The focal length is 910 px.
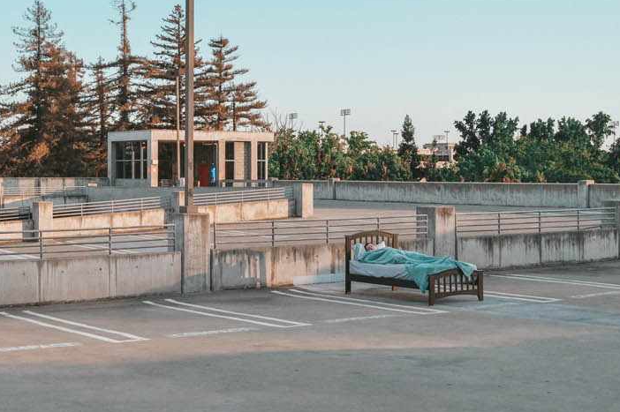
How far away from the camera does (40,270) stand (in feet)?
58.4

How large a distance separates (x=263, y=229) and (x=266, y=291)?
309 inches

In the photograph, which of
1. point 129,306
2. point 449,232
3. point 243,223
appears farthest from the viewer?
point 243,223

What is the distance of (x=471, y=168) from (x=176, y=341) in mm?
64584

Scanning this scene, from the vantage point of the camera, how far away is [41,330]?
14.9m

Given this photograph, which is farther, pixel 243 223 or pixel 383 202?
pixel 383 202

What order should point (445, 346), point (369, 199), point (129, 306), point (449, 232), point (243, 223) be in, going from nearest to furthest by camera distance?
1. point (445, 346)
2. point (129, 306)
3. point (449, 232)
4. point (243, 223)
5. point (369, 199)

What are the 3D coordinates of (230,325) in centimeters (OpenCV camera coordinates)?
(-140, 210, 1584)

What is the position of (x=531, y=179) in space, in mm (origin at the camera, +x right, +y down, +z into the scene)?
(17381, -2137, 74436)

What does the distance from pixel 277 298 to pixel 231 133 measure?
34.9 m

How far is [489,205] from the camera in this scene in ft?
182

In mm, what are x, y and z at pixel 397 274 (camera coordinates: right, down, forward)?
(1842, 1463, 19733)

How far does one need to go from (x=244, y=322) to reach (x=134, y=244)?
32.1 feet

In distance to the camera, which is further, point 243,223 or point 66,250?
point 243,223

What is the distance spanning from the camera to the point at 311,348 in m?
13.7

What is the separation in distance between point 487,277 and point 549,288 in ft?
8.29

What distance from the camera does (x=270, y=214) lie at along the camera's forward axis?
44474 mm

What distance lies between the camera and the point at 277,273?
21.5 m

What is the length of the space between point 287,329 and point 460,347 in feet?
9.99

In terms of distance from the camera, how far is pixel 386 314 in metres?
17.6

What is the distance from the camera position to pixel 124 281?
62.0 feet

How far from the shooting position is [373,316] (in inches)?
683

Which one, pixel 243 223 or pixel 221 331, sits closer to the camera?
pixel 221 331
